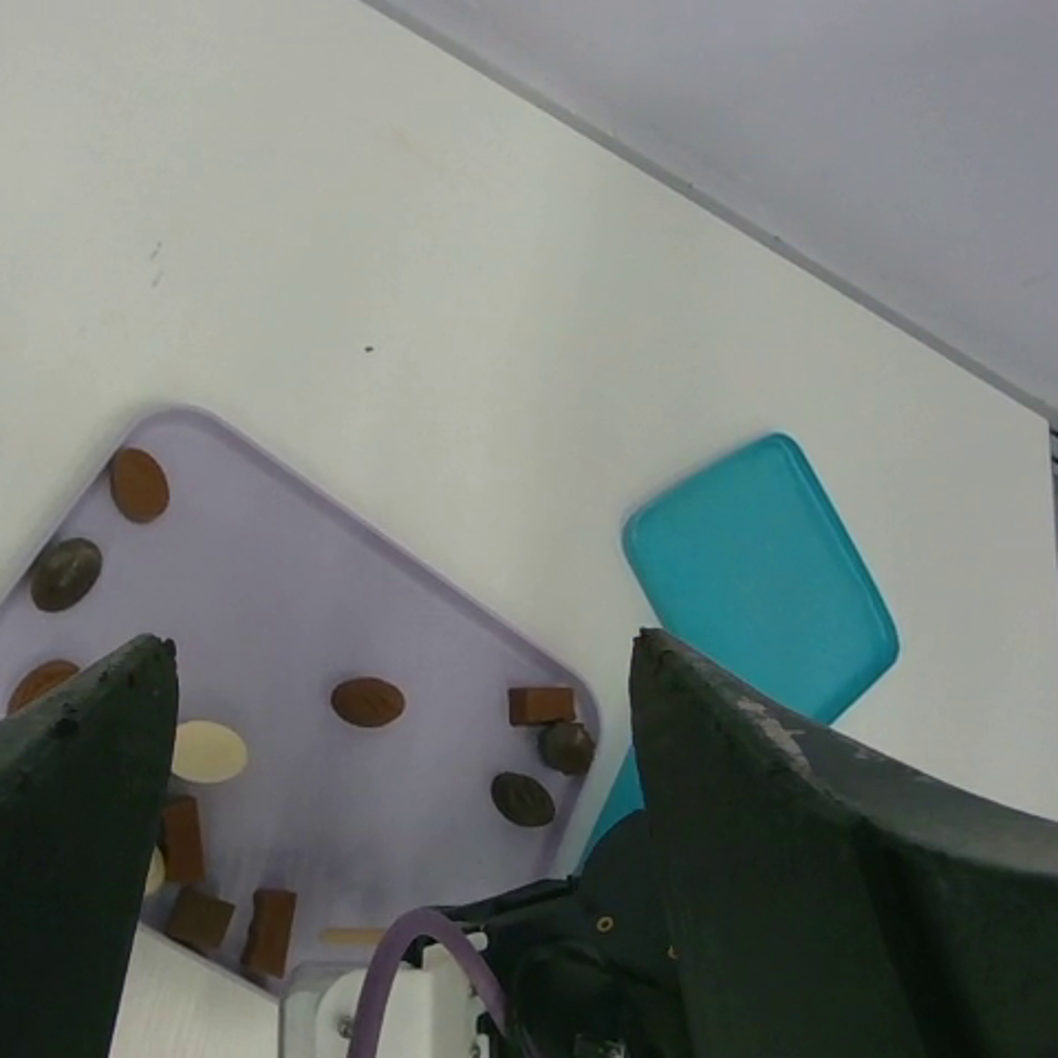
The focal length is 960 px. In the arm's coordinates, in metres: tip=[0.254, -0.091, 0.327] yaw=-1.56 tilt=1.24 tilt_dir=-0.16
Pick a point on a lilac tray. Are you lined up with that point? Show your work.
Lilac tray: at (298, 607)
Going straight down, the gripper lands at: (79, 777)
Error right in the picture ≈ 0.098 m
Error up in the picture ≈ 0.087 m
Picture right, in the arm's axes = (cos(yaw), sin(yaw)) = (cos(-1.56), sin(-1.56)) = (0.011, -1.000)
Picture up, in the arm's axes = (-sin(yaw), cos(yaw)) = (1.000, 0.011)
Move = error right × picture right + error up × picture up = 0.098 × (0.011, -1.000) + 0.087 × (1.000, 0.011) = (0.088, -0.097) m
Goal = tip + move = (0.254, -0.091) + (0.088, -0.097) = (0.342, -0.188) m
Length of the move = √(0.088² + (-0.097)²) = 0.131 m
Lined up (within 0.02 m)? 0.131 ≥ 0.02, so no
